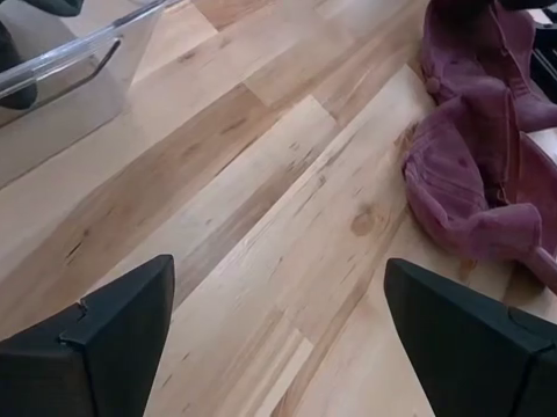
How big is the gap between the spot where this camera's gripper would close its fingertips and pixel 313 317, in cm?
17.1

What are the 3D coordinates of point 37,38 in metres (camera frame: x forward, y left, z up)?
(0.148, 0.099, 0.070)

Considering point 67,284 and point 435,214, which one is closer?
point 67,284

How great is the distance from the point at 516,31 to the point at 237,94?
40.1cm

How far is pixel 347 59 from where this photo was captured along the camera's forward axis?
37.9 centimetres

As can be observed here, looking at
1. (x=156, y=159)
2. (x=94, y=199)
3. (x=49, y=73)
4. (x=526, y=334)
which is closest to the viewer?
(x=526, y=334)

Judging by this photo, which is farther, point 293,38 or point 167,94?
point 293,38

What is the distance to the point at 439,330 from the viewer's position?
83mm

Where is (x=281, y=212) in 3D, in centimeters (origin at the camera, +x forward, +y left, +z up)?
(28.5, -0.2, -0.3)

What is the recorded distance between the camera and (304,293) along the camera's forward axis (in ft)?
0.894

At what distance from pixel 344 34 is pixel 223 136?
19.6 cm

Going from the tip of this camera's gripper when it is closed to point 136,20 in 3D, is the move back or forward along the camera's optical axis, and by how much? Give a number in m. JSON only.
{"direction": "forward", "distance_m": 0.046}

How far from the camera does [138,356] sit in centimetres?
7.8

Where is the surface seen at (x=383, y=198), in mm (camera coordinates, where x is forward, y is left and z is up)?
(340, -92, 9)

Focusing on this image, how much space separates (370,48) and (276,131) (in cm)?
17.3

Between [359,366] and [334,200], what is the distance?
0.127m

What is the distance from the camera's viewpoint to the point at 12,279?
0.626 feet

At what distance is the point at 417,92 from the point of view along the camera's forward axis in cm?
41.6

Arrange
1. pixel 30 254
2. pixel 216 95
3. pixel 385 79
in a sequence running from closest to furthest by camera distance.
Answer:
pixel 30 254, pixel 216 95, pixel 385 79

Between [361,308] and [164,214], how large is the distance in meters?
0.164

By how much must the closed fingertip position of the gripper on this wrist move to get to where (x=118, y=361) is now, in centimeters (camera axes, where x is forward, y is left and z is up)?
(-4.1, 3.4, -0.9)

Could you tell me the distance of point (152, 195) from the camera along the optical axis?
24.2cm

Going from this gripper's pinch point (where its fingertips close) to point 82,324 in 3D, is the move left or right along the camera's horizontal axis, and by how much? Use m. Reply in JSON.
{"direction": "left", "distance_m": 0.038}

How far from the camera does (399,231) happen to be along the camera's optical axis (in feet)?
1.105

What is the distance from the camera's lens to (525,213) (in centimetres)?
28.3

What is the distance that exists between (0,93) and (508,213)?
0.315 meters
